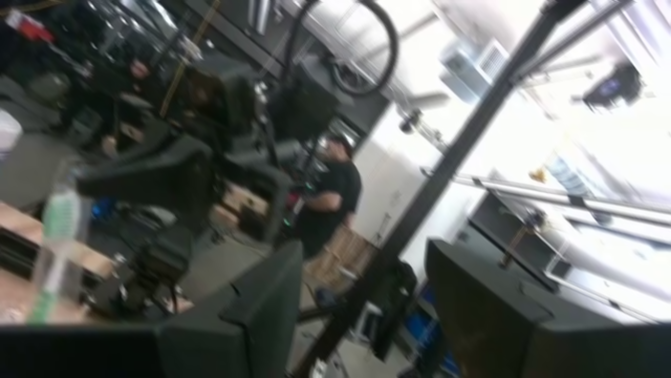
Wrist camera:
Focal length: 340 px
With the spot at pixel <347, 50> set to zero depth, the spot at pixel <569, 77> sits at -2.12 metres.
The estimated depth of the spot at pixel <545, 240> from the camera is 5.45 metres.
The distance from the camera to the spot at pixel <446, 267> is 0.09 metres.
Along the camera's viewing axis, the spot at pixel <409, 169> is 5.21 metres out.
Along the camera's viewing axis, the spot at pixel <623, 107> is 2.30 metres out.
